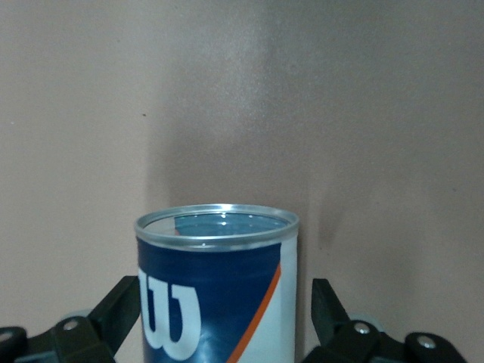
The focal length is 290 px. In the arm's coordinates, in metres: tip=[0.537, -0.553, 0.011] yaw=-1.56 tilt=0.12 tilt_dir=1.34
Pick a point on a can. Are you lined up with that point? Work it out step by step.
Can: pixel (218, 292)
Where the gripper would land: (225, 295)
Offset right in the image ~ 0.007 m (measured parallel to the ground, though from here the point appears left of the landing spot)
Offset up in the image ~ 0.026 m
Image right, in the arm's axes = (cos(yaw), sin(yaw)) = (cos(-1.56), sin(-1.56)) = (0.011, -1.000)
Image up, in the arm's axes = (-sin(yaw), cos(yaw)) = (1.000, 0.011)
Move = offset right * image right + offset up * image up = 0.007 * (0.011, -1.000) + 0.026 * (1.000, 0.011) = (0.026, -0.007) m
New position = tip + move = (0.537, -0.553) + (0.026, -0.007) = (0.563, -0.560) m
Distance to move = sqrt(0.026**2 + (-0.007)**2) = 0.027 m
Lined up (within 0.02 m)? 0.027 >= 0.02, so no
